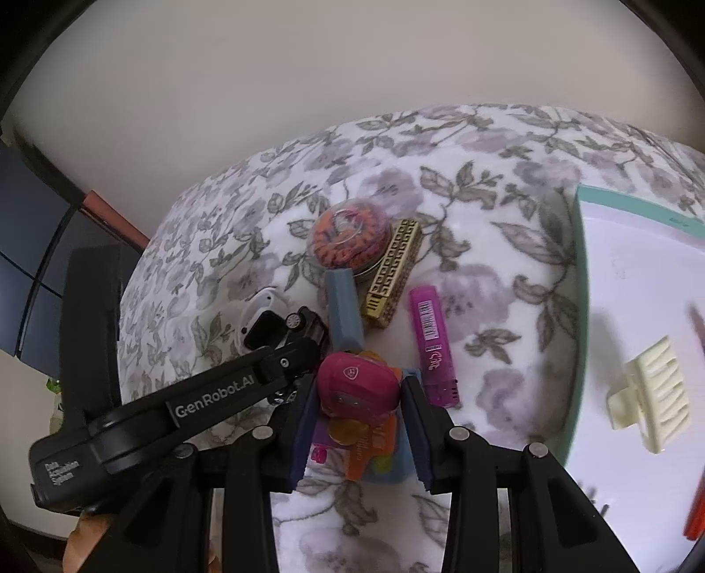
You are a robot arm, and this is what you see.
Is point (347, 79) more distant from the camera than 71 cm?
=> No.
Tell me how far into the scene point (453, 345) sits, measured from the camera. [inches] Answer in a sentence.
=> Relative to the camera, point (453, 345) sits at a depth of 6 in.
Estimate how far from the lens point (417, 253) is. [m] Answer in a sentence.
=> The range from the camera to point (417, 253) is 0.20 m.
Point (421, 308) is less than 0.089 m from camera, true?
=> No.
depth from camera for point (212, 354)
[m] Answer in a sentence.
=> Point (212, 354) sits 0.26 m from the camera.
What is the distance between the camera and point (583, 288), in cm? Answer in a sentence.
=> From where the picture was taken, point (583, 288) is about 12 cm away.
